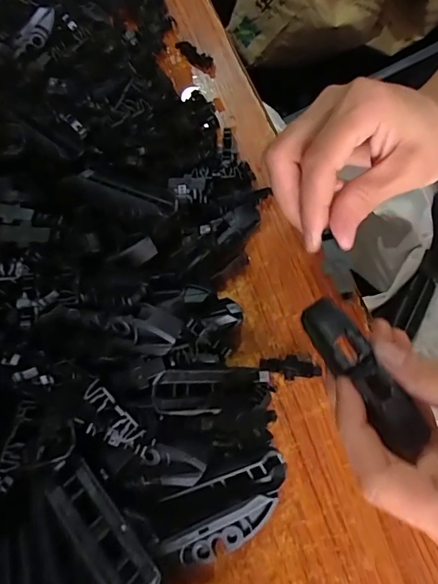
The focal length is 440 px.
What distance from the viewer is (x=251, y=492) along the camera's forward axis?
25.6cm

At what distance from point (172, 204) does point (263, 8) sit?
24.09 inches

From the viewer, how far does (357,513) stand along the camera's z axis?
0.261m

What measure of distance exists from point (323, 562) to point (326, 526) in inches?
0.61

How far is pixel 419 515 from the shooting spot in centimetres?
18.0

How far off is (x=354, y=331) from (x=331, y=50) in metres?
0.679

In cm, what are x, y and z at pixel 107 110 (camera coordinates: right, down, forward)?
(-7.7, -12.9, 29.4)

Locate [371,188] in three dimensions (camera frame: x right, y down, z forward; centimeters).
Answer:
(7.4, -5.1, 20.4)

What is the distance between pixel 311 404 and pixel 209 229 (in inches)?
4.66

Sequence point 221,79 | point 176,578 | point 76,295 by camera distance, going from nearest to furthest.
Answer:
1. point 76,295
2. point 176,578
3. point 221,79

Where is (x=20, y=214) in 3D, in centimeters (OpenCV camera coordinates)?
(-11.3, -4.8, 25.9)

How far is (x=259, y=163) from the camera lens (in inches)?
11.78

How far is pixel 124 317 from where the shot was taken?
0.233m

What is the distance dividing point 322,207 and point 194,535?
0.579 feet

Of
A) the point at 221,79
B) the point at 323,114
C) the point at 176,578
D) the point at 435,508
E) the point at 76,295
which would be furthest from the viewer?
the point at 221,79

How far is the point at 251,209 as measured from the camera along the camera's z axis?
0.287m

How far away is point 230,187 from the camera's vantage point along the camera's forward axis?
286 millimetres

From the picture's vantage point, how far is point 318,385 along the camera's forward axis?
274mm

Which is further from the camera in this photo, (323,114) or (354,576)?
(354,576)

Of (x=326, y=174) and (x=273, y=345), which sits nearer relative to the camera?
(x=326, y=174)

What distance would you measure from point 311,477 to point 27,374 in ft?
0.524

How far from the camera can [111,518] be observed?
24.7 centimetres
